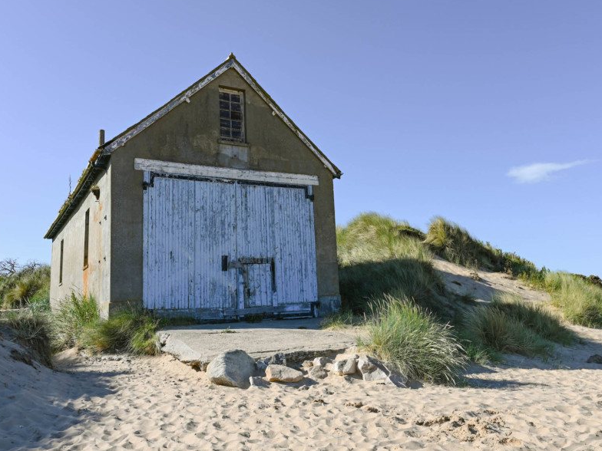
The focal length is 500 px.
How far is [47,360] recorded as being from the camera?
8.19 metres

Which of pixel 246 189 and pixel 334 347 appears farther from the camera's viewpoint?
pixel 246 189

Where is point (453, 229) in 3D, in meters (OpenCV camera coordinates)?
(5.83, 0.16, 18.88)

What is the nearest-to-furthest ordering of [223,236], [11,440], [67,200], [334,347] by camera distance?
[11,440], [334,347], [223,236], [67,200]

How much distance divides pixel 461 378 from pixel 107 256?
703cm

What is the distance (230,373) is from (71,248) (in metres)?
10.1

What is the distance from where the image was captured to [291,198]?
12.1 m

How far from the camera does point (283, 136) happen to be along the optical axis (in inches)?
485

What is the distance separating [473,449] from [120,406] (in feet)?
12.1

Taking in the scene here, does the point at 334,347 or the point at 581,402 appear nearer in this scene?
the point at 581,402

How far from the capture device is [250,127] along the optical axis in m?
12.0

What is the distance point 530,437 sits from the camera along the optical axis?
476 cm

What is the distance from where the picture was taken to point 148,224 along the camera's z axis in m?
10.5

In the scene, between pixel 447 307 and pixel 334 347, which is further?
pixel 447 307

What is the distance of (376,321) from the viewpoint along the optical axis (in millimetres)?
8589

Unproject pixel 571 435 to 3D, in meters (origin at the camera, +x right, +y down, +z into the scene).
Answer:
(2.68, 2.08, 4.88)

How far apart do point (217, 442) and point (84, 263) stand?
30.4 ft

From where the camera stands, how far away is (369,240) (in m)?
17.5

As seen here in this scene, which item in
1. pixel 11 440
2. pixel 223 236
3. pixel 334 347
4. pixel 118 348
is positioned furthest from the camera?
pixel 223 236

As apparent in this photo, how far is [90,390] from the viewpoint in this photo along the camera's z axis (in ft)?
20.9

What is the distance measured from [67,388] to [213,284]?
466cm

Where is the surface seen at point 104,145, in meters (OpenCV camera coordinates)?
(-4.00, -1.64, 10.33)

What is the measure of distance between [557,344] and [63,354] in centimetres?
1061
